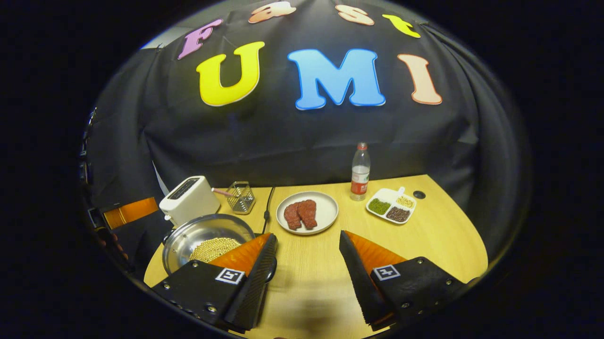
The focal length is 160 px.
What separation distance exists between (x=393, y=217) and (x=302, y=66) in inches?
26.67

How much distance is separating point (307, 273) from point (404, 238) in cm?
28.8

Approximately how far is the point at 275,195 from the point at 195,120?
540 mm

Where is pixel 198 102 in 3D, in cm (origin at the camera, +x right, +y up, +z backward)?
(-45.4, 35.3, -47.3)

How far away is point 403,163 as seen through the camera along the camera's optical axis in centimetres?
57.7

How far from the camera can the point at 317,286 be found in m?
0.26

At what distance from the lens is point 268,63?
16.66 inches

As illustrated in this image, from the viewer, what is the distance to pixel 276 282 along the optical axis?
0.906 feet

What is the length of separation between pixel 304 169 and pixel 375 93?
1.542 feet

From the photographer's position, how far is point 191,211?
376 mm

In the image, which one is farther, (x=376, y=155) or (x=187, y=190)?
(x=376, y=155)

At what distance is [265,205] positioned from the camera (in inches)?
22.33

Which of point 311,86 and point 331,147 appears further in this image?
point 331,147

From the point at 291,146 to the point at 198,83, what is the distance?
552mm

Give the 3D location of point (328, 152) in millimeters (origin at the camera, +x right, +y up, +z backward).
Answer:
(104, 95, -603)

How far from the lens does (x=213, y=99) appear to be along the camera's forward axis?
45.9cm

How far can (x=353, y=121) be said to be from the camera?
0.53 metres

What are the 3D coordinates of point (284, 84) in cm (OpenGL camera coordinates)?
(-6.9, 37.8, -47.2)

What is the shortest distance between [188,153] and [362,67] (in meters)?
0.89

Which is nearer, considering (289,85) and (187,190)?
(187,190)

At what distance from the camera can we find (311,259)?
34.0cm
